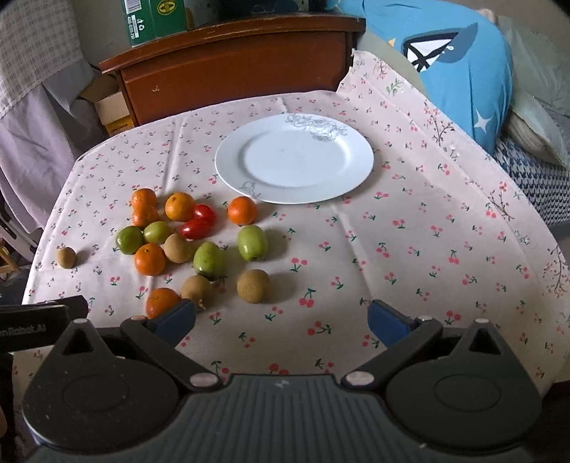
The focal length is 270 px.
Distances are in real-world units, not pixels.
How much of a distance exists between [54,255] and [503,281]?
0.535m

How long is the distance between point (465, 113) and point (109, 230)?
43.9 centimetres

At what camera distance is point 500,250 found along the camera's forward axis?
0.696ft

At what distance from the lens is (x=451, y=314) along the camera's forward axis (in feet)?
0.614

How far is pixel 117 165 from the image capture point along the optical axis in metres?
0.372

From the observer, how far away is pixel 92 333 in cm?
6.5

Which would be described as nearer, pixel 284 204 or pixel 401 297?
pixel 401 297

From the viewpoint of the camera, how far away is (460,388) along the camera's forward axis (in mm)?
45

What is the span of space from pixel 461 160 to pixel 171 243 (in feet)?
1.066

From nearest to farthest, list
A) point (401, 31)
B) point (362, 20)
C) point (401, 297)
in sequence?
point (401, 297), point (401, 31), point (362, 20)

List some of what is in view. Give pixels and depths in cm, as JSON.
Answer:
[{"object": "tomatoes", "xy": [198, 223], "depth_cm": 25.7}, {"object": "brown fruit", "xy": [253, 285], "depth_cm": 20.1}, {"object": "plate", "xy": [294, 160], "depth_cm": 32.6}]

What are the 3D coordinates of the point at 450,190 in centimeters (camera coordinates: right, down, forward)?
(20.3, -6.0, 27.0)

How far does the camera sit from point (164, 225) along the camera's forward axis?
256mm

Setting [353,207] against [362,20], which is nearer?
[353,207]

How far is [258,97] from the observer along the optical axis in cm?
45.3

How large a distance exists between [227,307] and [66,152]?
23.92 inches

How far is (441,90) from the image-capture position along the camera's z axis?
0.229 m

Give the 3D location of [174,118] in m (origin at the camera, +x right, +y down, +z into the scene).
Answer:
(-0.205, -0.230, 0.437)
